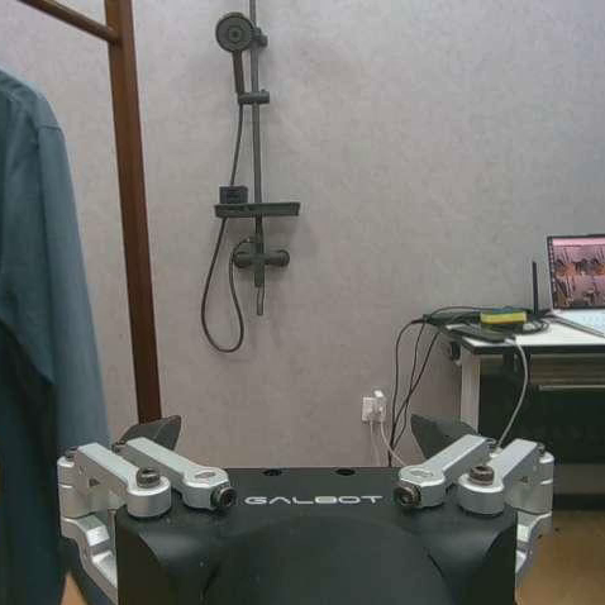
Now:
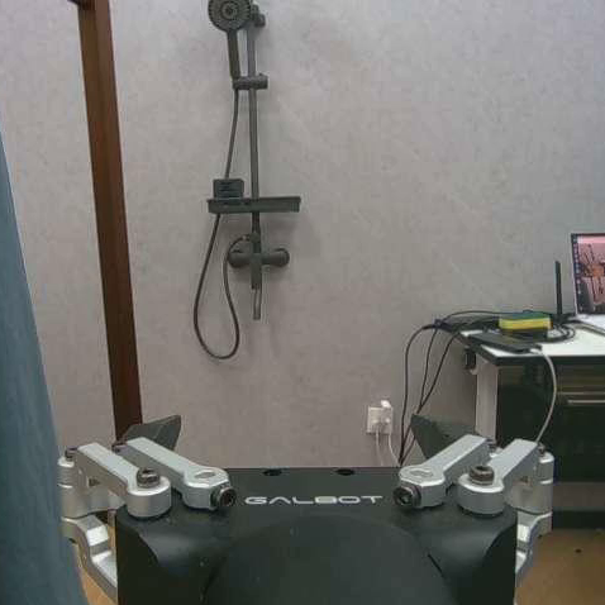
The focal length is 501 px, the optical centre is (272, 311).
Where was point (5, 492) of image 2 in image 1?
[74, 433]
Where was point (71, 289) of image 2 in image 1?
[88, 287]
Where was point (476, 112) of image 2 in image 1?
[461, 124]
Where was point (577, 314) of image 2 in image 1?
[552, 309]
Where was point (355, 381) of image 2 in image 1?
[350, 373]
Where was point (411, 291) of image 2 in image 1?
[402, 289]
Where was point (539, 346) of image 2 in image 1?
[514, 337]
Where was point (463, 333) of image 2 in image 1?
[448, 327]
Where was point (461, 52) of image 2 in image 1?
[447, 70]
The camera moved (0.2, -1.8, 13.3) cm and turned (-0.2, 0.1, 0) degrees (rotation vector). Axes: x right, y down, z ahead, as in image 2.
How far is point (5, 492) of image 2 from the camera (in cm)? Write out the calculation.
Same point in image 1: (74, 433)
Lens distortion: small
Without the rotation = (74, 433) rotated by (0.2, -0.1, 0) degrees = (73, 431)
Parallax in x = 73 - 5 = 68 px
Pixels from centre = 73 - 272 = -199 px
Depth = (focal length * move right - pixels from centre * move ahead) / parallax = (501 * 0.2 - (-199) * 13.3) / 68 = (100.2 - (-2646.7)) / 68 = 2746.9 / 68 = 40.4 cm
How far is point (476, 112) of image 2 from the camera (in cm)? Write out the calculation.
Same point in image 1: (461, 124)
Lens distortion: small
Without the rotation = (461, 124) rotated by (0.2, -0.1, 0) degrees = (460, 122)
Parallax in x = 460 - 476 = -16 px
Pixels from centre = 460 - 272 = 188 px
Depth = (focal length * move right - pixels from centre * move ahead) / parallax = (501 * 0.2 - 188 * 13.3) / (-16) = (100.2 - 2500.4) / (-16) = -2400.2 / (-16) = 150.0 cm
